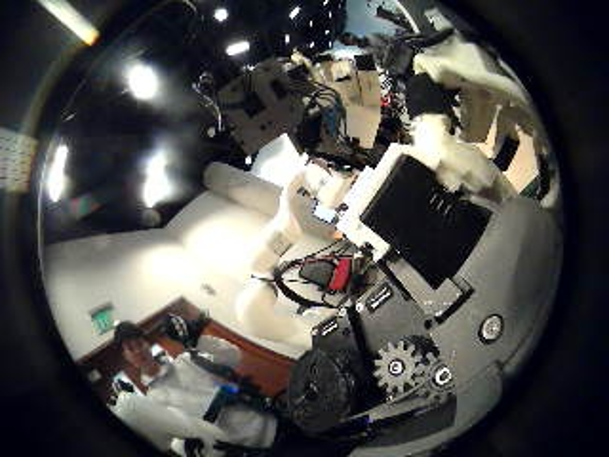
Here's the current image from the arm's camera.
What depth does the camera see the spot at pixel (206, 231) at?
A. 2.1m
B. 4.6m

A. 2.1m

Judging from the image, how far is the spot at pixel (217, 197) from the spot at pixel (273, 187)?
A. 2.1m
B. 5.8m
C. 1.3m
D. 3.5m

C. 1.3m

How far away does the spot at pixel (235, 256) sit from the point where this was shot?
A. 2.0m
B. 1.0m
C. 7.5m
D. 3.8m

A. 2.0m

